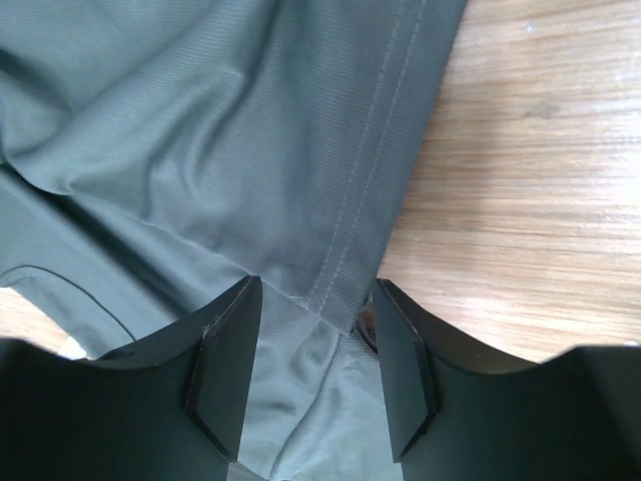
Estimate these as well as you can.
<question>Is the spot at (294, 187) nearer to the camera than the spot at (66, 144), or the other way round?</question>
<answer>the spot at (294, 187)</answer>
<question>Tell me which of the spot at (340, 23) and the spot at (278, 300) sits nearer to the lens.</question>
<answer>the spot at (340, 23)</answer>
<question>Guess how far the spot at (199, 146) is from the lens.</question>
<answer>about 168 mm</answer>
<question>Who's farther from the camera here, the spot at (585, 162) or the spot at (166, 142)?</question>
<answer>the spot at (166, 142)</answer>
<question>Checking: how far is the spot at (66, 144) from the spot at (340, 23)?</question>
<answer>about 148 mm</answer>
